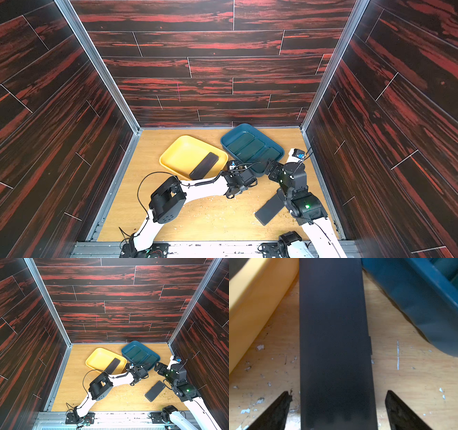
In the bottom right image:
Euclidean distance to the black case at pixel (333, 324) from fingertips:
59 mm
